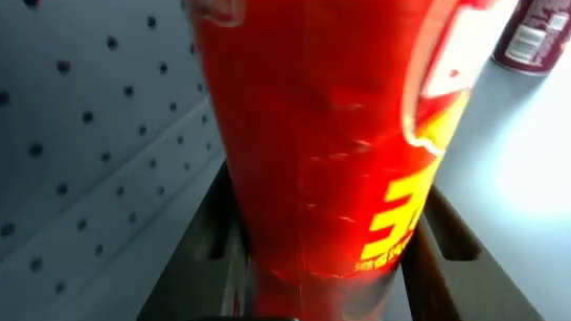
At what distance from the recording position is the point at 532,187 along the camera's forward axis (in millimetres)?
247

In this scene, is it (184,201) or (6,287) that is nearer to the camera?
(6,287)

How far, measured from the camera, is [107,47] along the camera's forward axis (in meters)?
0.173

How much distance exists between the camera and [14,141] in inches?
5.81

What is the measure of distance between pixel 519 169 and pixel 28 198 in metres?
0.316

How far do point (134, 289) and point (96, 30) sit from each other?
0.144 metres

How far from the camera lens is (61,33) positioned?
0.150 metres

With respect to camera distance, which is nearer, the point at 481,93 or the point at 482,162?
the point at 482,162

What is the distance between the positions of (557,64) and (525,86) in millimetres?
81

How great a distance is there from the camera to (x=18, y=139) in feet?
0.488

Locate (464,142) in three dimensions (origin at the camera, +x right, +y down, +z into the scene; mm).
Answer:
(150, -15, 283)

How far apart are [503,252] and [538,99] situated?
0.202 meters

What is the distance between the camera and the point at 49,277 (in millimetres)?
191

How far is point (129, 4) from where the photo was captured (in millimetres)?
175

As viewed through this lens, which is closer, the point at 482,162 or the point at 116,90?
the point at 116,90

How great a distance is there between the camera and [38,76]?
14.6 cm

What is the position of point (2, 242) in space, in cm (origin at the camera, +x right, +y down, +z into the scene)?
(-13.0, 3.8, 16.0)
